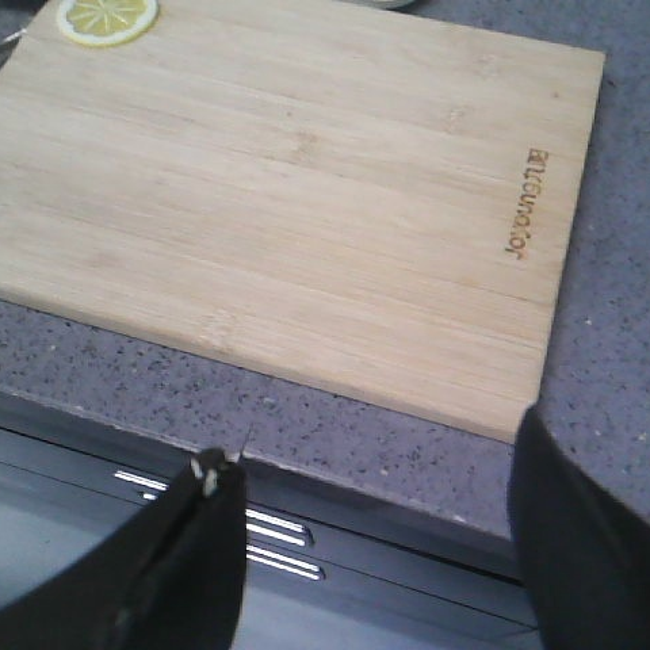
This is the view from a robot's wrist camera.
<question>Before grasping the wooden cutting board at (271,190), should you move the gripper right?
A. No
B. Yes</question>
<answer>A.</answer>
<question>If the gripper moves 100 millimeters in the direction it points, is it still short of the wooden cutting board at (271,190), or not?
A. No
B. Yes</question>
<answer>B.</answer>
